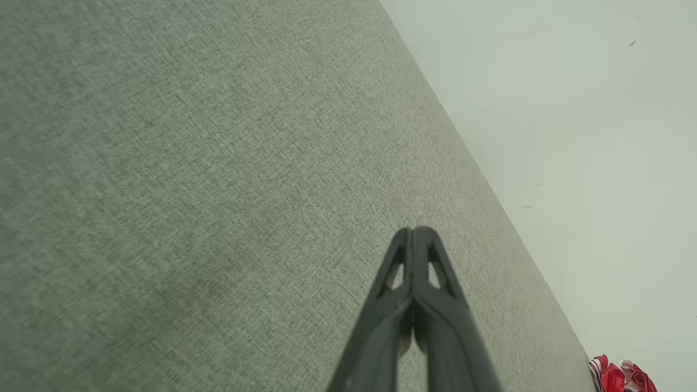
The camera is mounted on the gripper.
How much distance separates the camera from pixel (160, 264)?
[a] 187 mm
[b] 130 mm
b
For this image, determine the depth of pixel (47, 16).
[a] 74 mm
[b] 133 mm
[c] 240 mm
b
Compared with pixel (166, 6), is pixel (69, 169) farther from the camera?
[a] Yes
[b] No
b
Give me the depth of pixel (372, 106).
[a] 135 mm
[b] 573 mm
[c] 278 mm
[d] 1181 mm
c
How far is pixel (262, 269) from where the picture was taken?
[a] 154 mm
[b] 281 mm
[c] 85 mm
a
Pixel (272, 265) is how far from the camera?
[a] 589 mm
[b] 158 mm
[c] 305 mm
b
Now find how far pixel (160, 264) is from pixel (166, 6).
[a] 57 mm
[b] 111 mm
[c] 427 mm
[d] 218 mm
b
